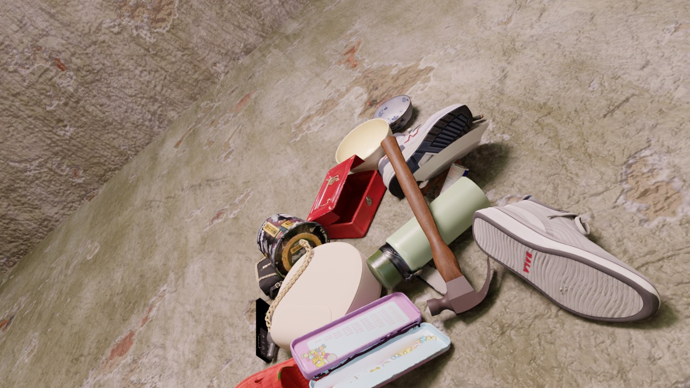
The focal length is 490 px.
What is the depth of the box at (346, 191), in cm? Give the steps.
Edge pixels: (363, 160), (329, 237)
Real size parallel to the image plane ~ 18.6 cm
Apparent size = sqrt((363 - 329)**2 + (237 - 160)**2) = 84 px
Depth = focal length * real size / apparent size = 490 * 18.6 / 84 = 108.5 cm
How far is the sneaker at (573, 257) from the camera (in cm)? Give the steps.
Edge pixels: (490, 206), (649, 316)
Real size parallel to the image plane ~ 26.6 cm
Apparent size = sqrt((649 - 490)**2 + (316 - 206)**2) = 193 px
Depth = focal length * real size / apparent size = 490 * 26.6 / 193 = 67.5 cm
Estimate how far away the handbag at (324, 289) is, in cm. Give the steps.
Edge pixels: (268, 332), (372, 272)
Real size parallel to the image plane ~ 22.0 cm
Apparent size = sqrt((372 - 268)**2 + (332 - 272)**2) = 120 px
Depth = focal length * real size / apparent size = 490 * 22.0 / 120 = 89.8 cm
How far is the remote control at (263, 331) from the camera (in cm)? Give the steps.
Edge pixels: (264, 301), (265, 361)
Real size parallel to the image plane ~ 12.5 cm
Apparent size = sqrt((265 - 264)**2 + (361 - 301)**2) = 60 px
Depth = focal length * real size / apparent size = 490 * 12.5 / 60 = 102.1 cm
